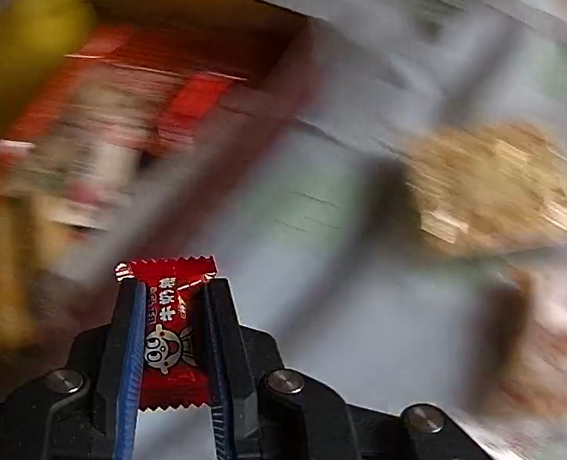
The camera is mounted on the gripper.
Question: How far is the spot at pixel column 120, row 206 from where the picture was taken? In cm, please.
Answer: The depth is 22.4 cm.

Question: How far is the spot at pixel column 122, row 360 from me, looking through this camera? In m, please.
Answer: About 0.084 m from the camera.

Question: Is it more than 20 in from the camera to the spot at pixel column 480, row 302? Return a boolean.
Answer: false

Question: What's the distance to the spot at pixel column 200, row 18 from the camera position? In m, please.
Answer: Roughly 0.295 m.

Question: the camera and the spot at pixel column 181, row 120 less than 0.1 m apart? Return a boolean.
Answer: false

